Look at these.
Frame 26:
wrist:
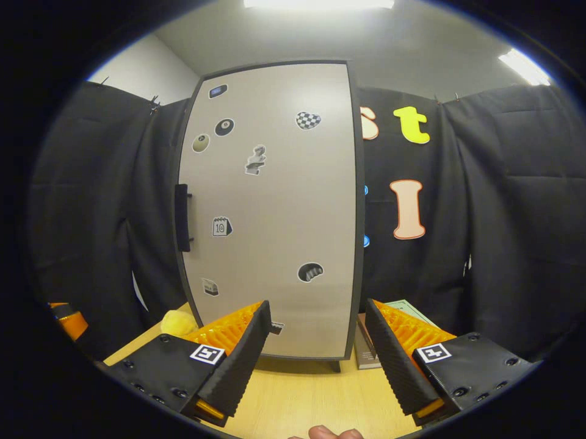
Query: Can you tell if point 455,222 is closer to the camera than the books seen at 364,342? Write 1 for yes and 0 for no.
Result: 0
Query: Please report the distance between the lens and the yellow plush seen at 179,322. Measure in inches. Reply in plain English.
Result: The depth is 21.7 inches.
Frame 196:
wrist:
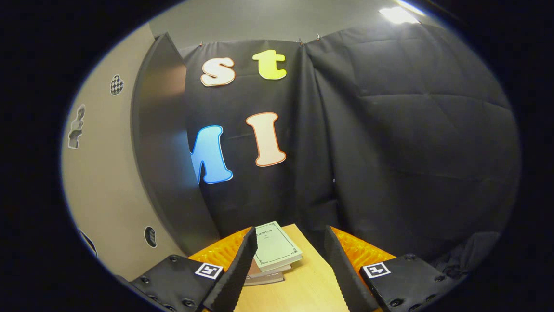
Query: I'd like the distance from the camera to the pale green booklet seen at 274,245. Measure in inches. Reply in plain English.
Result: 19.5 inches or so.
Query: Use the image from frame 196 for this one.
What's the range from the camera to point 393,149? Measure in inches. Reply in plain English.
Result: Roughly 21.0 inches.
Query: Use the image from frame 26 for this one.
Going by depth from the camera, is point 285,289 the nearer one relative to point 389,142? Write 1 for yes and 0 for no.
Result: 1
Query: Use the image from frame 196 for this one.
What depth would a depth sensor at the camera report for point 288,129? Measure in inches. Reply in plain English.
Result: Roughly 33.3 inches from the viewpoint.
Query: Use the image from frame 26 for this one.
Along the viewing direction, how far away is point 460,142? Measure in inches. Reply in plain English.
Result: Roughly 23.6 inches from the viewpoint.
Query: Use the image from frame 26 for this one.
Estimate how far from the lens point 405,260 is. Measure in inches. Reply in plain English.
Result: The depth is 35.5 inches.
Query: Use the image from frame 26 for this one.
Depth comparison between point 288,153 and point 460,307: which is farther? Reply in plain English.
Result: My answer is point 460,307.
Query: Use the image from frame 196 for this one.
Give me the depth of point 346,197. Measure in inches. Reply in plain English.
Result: 29.5 inches.
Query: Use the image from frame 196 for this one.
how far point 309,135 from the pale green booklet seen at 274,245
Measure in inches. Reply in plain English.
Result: Around 25.3 inches.
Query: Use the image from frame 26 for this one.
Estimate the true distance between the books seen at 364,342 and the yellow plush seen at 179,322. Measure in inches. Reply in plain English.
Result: 27.3 inches
